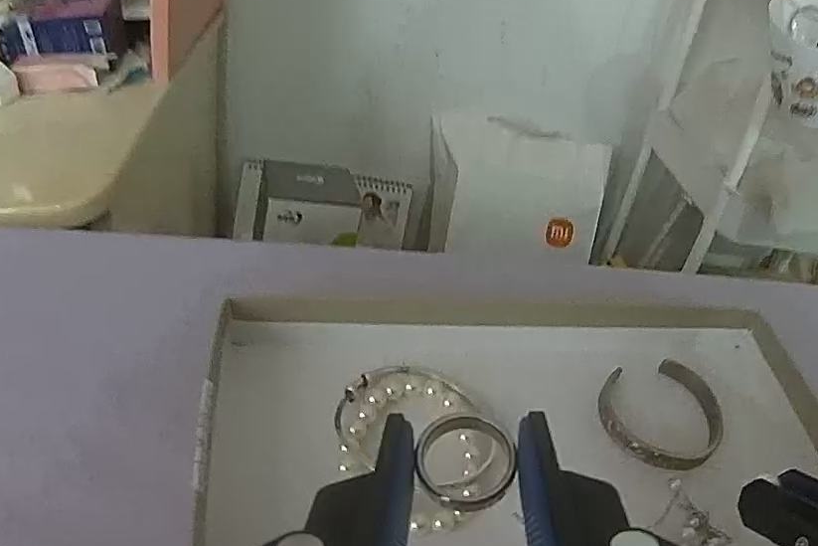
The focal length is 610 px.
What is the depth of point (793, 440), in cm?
28.7
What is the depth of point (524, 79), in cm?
78.6
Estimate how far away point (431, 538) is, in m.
0.219
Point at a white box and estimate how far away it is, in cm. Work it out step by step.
Pixel: (510, 189)
Edges: (433, 180), (601, 199)
Apparent size = sqrt((601 - 433)^2 + (199 - 180)^2) = 169 px
Actual size: about 23.2 cm
Distance from the camera = focal length * actual size / apparent size = 610 * 23.2 / 169 = 83.7 cm
